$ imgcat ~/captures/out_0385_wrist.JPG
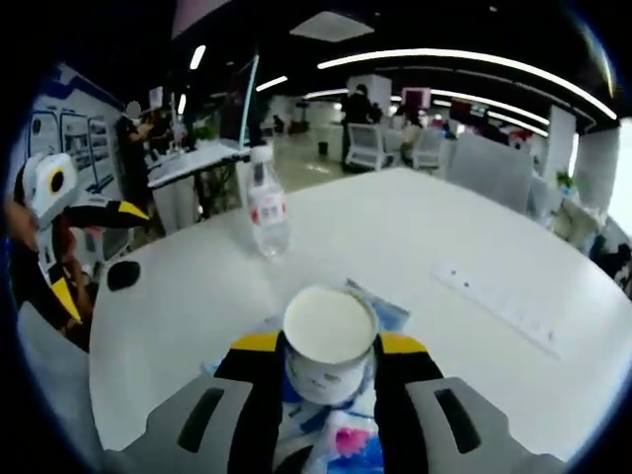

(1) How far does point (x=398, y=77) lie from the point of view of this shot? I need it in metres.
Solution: 3.817 m
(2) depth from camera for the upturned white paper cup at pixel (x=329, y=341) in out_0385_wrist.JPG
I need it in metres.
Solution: 0.099 m
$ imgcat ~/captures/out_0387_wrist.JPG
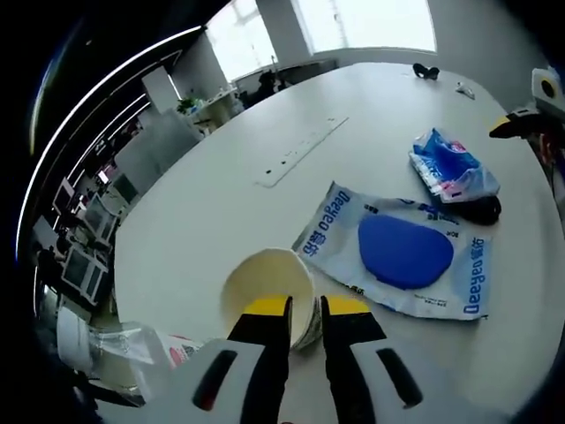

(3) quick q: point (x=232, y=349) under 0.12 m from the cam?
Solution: yep
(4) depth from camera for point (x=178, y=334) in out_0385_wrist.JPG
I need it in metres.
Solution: 0.204 m
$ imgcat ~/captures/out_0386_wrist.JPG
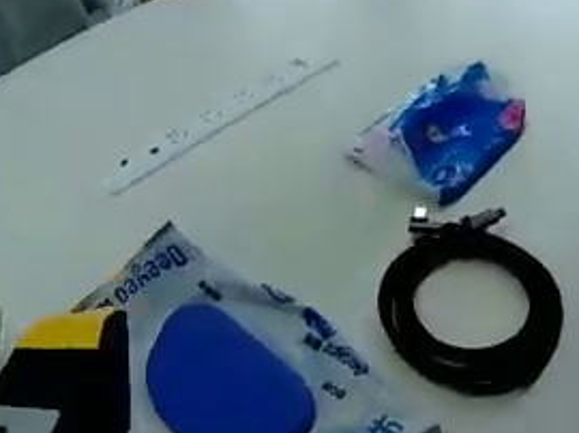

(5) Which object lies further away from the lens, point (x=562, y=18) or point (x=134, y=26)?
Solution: point (x=134, y=26)
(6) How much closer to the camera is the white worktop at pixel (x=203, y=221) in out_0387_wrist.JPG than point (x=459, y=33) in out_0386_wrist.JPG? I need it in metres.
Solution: 0.185 m
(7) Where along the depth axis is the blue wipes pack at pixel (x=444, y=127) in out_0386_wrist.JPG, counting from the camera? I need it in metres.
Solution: 0.341 m
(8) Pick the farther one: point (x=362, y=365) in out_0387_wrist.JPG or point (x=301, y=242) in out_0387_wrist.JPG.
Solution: point (x=301, y=242) in out_0387_wrist.JPG
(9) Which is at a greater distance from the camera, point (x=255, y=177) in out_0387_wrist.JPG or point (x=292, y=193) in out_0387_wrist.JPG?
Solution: point (x=255, y=177) in out_0387_wrist.JPG
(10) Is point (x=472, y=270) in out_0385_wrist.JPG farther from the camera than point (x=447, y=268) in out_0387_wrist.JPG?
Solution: yep
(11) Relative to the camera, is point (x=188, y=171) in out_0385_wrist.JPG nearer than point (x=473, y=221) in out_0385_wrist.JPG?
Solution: yep
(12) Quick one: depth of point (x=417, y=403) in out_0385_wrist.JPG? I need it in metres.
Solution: 0.045 m
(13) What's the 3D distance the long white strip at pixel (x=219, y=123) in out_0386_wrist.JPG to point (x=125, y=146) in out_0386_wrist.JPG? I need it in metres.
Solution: 0.106 m
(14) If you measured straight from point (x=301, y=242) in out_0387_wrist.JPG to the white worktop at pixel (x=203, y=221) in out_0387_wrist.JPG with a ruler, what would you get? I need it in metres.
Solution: 0.207 m
